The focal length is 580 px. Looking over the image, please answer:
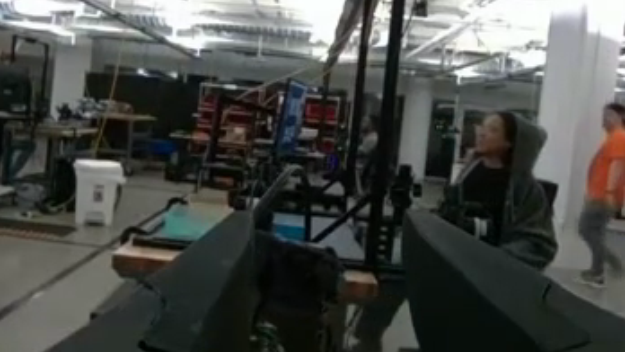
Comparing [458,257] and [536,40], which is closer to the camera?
[458,257]

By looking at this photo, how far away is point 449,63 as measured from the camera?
562.0 cm

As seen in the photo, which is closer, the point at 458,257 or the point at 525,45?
the point at 458,257

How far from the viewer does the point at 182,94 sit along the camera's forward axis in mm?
5822

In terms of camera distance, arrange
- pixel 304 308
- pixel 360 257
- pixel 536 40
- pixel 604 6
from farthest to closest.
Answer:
pixel 536 40
pixel 604 6
pixel 360 257
pixel 304 308

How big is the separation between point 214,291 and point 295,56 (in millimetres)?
5761

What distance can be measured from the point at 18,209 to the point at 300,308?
564.1 cm

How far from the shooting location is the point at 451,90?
5626mm

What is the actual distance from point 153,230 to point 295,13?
13.403ft

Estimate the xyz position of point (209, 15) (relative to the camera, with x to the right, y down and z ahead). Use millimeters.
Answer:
(-1027, -1589, 5612)

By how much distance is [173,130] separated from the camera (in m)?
5.840

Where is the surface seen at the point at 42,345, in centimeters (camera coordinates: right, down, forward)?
(-138.0, 86.3, 293.6)

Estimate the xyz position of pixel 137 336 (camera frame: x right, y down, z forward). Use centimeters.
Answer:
(-1.9, 1.7, 6.2)

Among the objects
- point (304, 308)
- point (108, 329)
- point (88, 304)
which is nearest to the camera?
point (108, 329)

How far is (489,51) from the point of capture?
5.565m

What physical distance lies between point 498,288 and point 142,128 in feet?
19.784

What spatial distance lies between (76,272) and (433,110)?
11.495 ft

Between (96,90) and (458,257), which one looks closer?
(458,257)

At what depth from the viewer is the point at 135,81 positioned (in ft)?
18.921

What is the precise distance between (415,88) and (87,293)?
11.573 feet

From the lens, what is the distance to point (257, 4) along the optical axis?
556.4 centimetres

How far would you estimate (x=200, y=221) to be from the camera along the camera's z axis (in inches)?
82.78

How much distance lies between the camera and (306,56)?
568.5 centimetres
